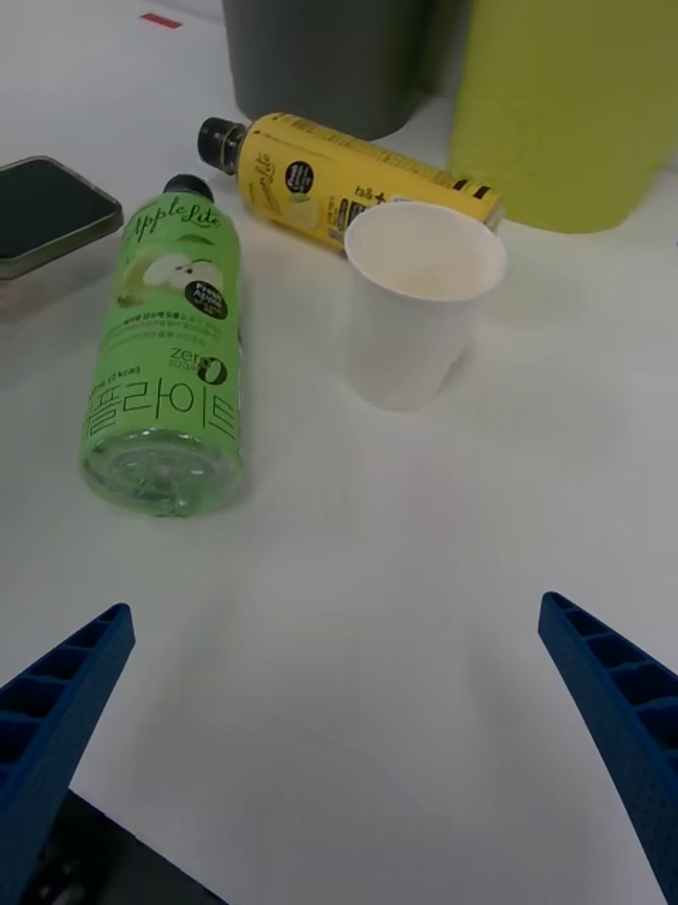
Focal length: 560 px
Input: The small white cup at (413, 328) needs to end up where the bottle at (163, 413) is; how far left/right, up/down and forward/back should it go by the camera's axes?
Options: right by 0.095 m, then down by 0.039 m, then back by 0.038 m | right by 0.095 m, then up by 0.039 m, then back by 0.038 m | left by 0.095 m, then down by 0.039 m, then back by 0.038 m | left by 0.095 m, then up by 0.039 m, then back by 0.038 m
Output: left by 0.095 m, then down by 0.039 m, then back by 0.038 m
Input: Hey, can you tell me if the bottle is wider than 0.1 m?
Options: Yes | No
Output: No
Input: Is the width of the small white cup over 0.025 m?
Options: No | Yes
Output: Yes
